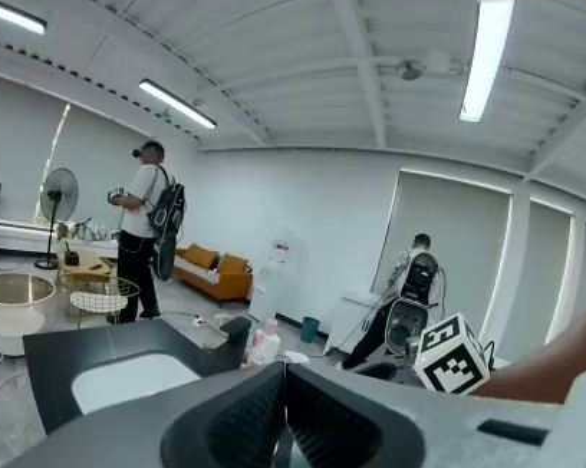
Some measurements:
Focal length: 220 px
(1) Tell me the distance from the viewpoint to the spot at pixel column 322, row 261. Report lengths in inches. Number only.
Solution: 119.2
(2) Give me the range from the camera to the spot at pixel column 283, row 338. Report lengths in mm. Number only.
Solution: 2464
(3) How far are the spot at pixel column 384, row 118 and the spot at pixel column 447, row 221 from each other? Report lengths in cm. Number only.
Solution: 150.3
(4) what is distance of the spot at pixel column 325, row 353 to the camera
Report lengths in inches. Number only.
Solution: 86.4
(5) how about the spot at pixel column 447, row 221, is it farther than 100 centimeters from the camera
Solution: Yes
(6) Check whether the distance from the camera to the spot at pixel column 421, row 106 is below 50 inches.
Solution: No
